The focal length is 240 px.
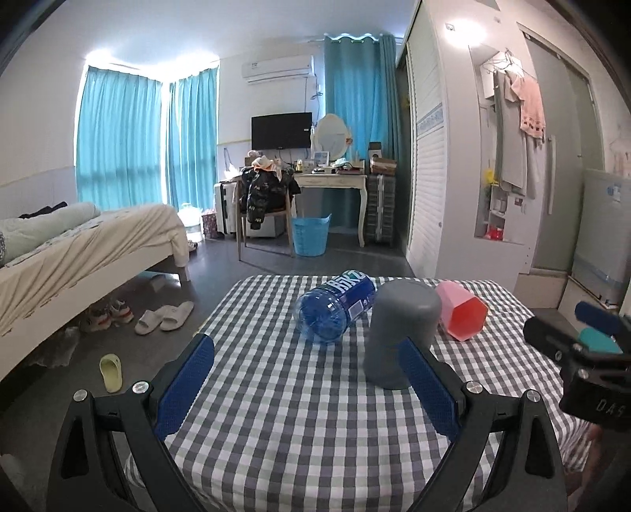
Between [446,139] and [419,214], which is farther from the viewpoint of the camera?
[419,214]

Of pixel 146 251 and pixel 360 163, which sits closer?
pixel 146 251

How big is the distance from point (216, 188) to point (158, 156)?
1393mm

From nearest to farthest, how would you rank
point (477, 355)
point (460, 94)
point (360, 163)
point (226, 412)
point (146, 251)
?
point (226, 412) < point (477, 355) < point (460, 94) < point (146, 251) < point (360, 163)

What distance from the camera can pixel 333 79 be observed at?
84.12 inches

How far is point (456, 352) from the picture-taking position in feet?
0.857

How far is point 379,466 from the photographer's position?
14.2cm

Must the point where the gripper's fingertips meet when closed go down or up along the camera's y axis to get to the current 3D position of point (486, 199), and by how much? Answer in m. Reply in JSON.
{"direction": "up", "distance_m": 0.401}

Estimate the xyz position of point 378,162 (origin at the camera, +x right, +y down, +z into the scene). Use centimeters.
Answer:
(67.7, -100.5, 206.2)

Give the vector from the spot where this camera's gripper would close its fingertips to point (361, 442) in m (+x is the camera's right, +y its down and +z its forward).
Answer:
(0.047, 0.114, 0.036)

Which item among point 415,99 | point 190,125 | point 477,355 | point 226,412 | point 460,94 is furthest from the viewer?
point 190,125

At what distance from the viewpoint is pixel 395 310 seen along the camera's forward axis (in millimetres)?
199

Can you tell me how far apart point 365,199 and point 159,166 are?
2.930 metres

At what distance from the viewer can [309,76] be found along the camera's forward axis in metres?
2.182

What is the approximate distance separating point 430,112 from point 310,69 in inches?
67.34

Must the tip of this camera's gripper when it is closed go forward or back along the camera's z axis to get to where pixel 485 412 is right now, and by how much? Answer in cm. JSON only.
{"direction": "back", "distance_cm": 8.1}

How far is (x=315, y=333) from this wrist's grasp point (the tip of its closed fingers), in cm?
16.7

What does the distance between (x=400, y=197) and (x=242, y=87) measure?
2.376 meters

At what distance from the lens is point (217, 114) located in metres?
2.602

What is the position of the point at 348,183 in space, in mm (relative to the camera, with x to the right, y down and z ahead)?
(390, -803, 2164)

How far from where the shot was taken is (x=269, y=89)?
2315mm

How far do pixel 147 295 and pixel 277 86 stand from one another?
2.634 m

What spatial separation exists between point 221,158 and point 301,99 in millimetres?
1280

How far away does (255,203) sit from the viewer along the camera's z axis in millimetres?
1679

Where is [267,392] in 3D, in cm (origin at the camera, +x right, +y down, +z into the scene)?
(-4.0, 12.7, 22.4)

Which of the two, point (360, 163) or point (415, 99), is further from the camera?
point (360, 163)

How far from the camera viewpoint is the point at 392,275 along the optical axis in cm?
174.5
